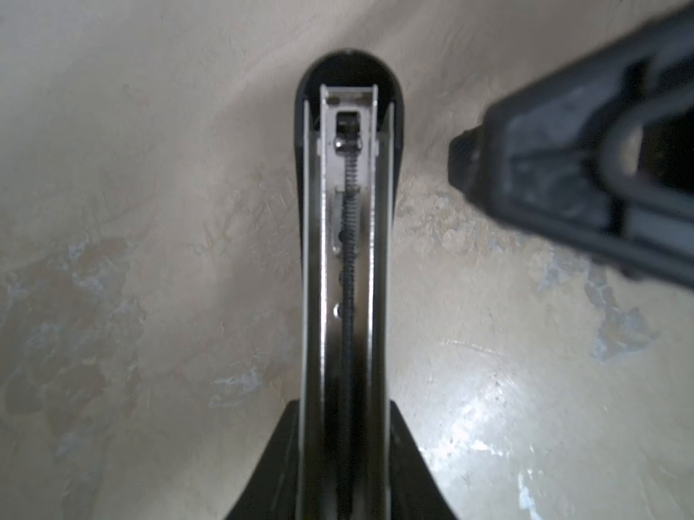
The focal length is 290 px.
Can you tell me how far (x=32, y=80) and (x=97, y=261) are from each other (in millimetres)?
91

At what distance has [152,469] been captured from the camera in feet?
0.405

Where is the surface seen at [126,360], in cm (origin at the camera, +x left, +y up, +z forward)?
(9.7, -4.1, 12.6)

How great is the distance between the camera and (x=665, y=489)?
0.133 m

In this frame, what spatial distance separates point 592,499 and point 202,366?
0.178m

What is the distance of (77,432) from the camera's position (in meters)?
0.123

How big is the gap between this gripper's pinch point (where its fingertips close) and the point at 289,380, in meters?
0.040

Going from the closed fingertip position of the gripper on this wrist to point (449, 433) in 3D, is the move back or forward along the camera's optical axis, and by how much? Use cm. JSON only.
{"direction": "forward", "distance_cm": 3.5}

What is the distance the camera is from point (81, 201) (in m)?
0.130

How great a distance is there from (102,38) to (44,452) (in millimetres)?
180

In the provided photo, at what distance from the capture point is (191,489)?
124 mm

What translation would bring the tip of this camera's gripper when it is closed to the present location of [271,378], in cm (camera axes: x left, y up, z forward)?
(3.0, 0.0, 3.3)

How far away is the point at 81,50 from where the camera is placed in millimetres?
136

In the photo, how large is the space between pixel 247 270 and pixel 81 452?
0.325ft

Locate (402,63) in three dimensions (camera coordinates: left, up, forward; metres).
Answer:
(-0.027, 0.092, 0.143)

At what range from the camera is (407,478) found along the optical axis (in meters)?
0.063

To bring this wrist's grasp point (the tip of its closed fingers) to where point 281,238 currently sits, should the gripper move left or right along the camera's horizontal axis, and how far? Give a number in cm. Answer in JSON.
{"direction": "left", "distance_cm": 2.7}

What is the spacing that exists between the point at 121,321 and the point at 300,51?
145 mm

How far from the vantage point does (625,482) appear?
0.133 metres

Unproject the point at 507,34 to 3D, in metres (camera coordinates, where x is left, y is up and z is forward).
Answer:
(-0.082, 0.108, 0.147)

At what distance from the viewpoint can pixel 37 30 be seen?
136mm
